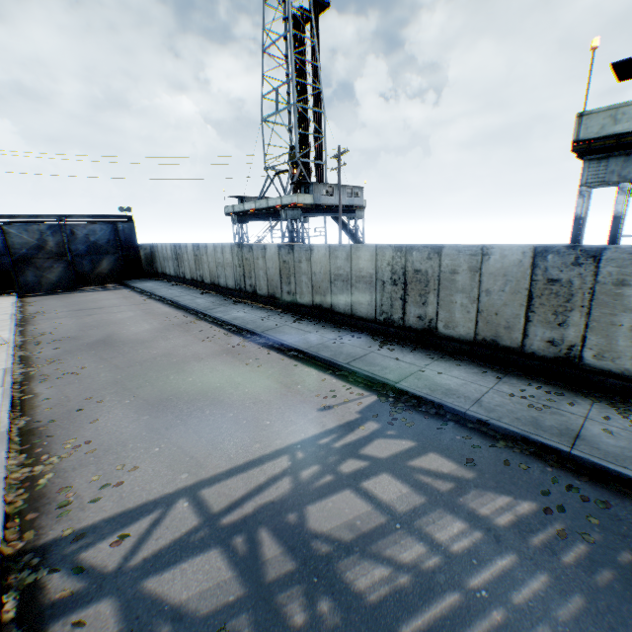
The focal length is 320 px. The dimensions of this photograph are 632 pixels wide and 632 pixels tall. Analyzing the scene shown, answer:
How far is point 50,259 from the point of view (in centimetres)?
2697

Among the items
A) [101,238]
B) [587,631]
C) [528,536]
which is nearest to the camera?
[587,631]

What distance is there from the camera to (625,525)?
447cm

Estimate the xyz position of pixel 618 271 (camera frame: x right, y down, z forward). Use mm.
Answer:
(6592, -979, 6883)

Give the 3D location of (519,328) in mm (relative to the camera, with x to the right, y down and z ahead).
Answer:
(5510, 334, 8539)

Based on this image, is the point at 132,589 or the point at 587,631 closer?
the point at 587,631

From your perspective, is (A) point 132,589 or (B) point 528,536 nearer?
(A) point 132,589

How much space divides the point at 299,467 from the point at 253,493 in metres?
0.94

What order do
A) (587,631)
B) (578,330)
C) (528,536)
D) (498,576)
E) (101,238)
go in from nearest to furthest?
1. (587,631)
2. (498,576)
3. (528,536)
4. (578,330)
5. (101,238)

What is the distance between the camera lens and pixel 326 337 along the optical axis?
12227mm

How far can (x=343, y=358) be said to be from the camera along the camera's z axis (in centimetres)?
1011

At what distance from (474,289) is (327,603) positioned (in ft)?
27.0

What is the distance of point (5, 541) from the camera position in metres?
4.52

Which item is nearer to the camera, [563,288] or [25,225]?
[563,288]

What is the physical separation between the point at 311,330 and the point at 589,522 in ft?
32.3

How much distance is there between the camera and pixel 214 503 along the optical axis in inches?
202

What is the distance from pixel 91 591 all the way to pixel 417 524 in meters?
4.33

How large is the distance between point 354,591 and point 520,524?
262 cm

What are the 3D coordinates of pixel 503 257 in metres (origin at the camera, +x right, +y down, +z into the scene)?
(5.03, -1.58, 8.49)

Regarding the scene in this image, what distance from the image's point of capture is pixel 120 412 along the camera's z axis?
312 inches

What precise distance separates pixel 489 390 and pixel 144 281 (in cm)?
3003

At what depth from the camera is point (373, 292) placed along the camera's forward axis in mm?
11977

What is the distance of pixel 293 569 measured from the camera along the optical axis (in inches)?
160
